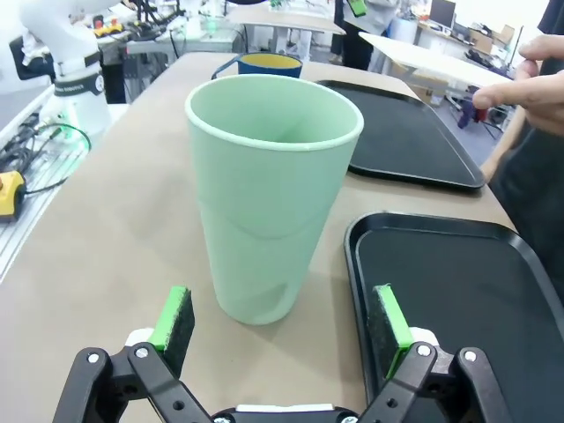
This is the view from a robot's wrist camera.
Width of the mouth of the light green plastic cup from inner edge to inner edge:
3.3 inches
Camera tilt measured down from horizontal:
41 deg
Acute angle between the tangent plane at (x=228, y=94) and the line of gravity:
0 deg
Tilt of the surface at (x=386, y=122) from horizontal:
1 deg
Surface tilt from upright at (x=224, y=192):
4 deg
